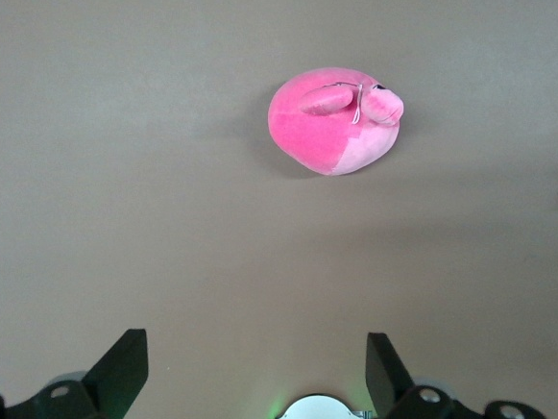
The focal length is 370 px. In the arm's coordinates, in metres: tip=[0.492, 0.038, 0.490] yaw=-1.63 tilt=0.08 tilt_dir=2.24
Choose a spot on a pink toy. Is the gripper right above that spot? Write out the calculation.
Pink toy: at (333, 117)
Going straight down, the gripper lands at: (292, 211)
Gap right in the image ≈ 0.063 m
Gap up in the image ≈ 0.146 m
Image right, in the arm's axes = (cos(yaw), sin(yaw)) = (cos(-1.63), sin(-1.63)) = (-0.059, -0.998)
Image up, in the arm's axes = (-sin(yaw), cos(yaw)) = (0.998, -0.059)
Move = gap right · image right + gap up · image up = 0.063 · (-0.059, -0.998) + 0.146 · (0.998, -0.059) = (0.142, -0.071) m
Target = tip + move = (0.492, 0.038) + (0.142, -0.071) = (0.634, -0.033) m
Distance to move = √(0.142² + (-0.071)²) = 0.159 m
Lined up (within 0.02 m)? 0.159 ≥ 0.02, so no
